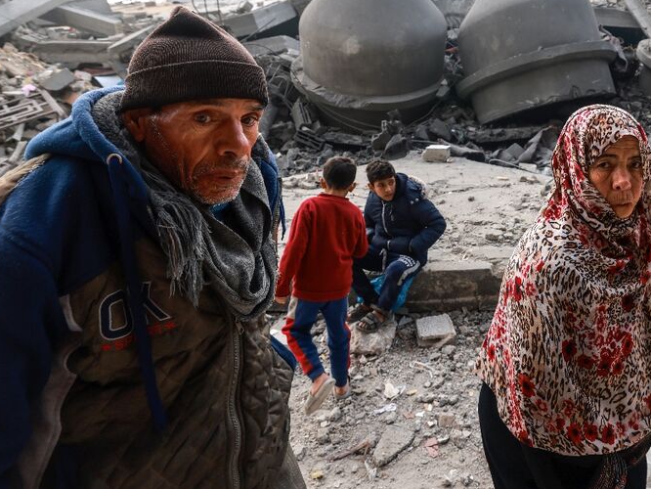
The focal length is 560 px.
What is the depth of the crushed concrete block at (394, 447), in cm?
285.4
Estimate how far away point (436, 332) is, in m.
3.67
